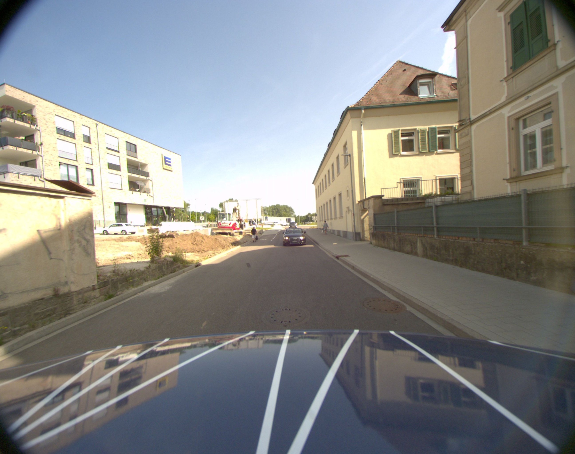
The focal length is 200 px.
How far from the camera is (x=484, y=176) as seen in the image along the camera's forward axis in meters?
8.22

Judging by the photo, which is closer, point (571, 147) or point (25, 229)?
point (25, 229)

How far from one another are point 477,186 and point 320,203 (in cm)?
2394

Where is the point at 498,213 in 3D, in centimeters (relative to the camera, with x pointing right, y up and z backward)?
(473, 36, -455)

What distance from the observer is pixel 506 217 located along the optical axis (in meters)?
4.40

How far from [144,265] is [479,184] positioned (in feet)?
46.2

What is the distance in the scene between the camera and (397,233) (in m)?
9.00

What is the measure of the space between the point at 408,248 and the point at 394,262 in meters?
1.24

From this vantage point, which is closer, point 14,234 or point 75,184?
point 14,234

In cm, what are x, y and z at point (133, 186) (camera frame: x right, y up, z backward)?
(-3037, 836, -3964)

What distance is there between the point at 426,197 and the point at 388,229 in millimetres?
3522

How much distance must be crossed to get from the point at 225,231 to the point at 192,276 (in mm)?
13058

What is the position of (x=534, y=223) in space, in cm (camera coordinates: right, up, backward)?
(474, 12, -390)

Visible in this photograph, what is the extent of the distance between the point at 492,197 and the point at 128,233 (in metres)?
33.2

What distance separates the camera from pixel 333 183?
21.4 m

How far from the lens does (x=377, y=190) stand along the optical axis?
46.3 feet

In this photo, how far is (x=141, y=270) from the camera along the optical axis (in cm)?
654

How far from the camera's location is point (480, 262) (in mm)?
4853

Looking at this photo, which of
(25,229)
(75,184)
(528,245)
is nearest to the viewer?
(25,229)

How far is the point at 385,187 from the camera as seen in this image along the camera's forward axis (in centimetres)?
1420

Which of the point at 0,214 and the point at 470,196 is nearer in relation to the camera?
the point at 0,214

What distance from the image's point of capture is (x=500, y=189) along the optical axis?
761cm

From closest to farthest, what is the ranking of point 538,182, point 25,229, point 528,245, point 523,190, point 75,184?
point 25,229 < point 528,245 < point 538,182 < point 523,190 < point 75,184
